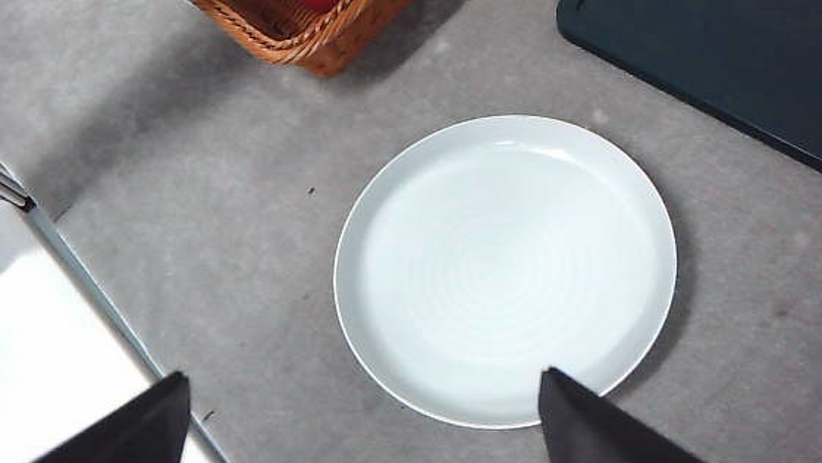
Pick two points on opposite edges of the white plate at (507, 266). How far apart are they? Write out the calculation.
Actual size ≈ 18.7 cm
Edges: (345, 340), (662, 200)
Size in pixels = sqrt((662 - 345)^2 + (340 - 200)^2) = 347 px
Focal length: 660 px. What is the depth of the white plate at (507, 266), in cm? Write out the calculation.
Distance = focal length * actual size / size in pixels = 660 * 18.7 / 347 = 35.6 cm
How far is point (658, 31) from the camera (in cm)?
40.8
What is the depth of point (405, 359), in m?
0.372
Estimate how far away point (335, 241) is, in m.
0.428
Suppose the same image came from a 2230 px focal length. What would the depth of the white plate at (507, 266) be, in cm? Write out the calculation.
Distance = focal length * actual size / size in pixels = 2230 * 18.7 / 347 = 120.2 cm
